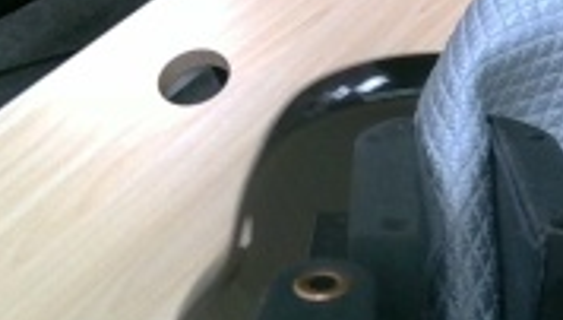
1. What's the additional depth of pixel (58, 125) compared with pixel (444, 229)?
380mm
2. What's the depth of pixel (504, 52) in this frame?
106mm
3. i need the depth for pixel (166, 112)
463mm
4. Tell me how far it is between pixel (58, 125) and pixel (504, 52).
408mm
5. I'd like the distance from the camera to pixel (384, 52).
465mm
